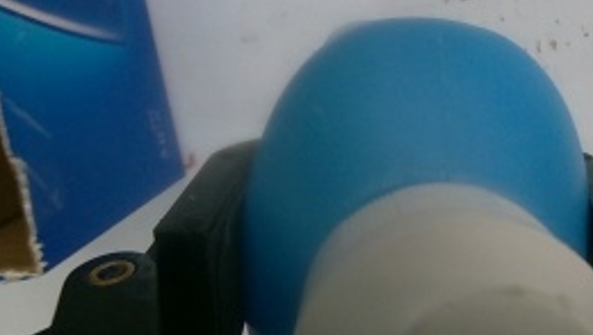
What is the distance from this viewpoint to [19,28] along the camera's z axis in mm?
206

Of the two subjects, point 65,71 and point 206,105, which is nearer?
point 65,71

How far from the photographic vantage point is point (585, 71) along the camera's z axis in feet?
1.032

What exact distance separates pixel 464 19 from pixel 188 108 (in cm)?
19.7

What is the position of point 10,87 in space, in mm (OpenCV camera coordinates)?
(-107, -31, 197)

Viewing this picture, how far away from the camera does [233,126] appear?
349 mm

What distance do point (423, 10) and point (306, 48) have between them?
8.2 cm

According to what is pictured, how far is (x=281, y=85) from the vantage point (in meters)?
0.339

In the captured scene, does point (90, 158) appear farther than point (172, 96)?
No

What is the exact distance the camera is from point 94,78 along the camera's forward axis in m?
0.259

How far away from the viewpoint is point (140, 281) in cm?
7.2

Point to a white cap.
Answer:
[459,322]

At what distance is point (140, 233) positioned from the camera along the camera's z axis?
0.375m

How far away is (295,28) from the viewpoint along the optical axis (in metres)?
0.329

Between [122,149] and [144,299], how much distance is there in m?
0.223

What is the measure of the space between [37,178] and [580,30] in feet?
1.062

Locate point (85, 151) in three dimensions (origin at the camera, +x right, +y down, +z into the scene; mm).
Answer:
(-98, -8, 243)
